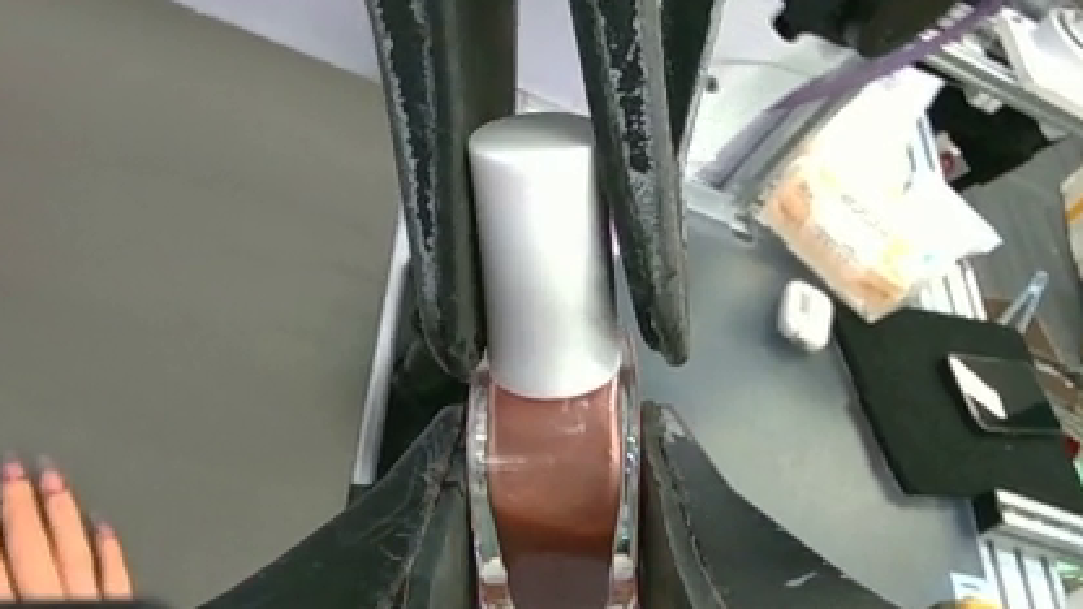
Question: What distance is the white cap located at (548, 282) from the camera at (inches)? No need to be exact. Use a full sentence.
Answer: The white cap located at (548, 282) is at a depth of 4 inches.

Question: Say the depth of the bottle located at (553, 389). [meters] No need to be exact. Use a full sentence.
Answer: Measured from the camera, the bottle located at (553, 389) is 0.12 meters away.

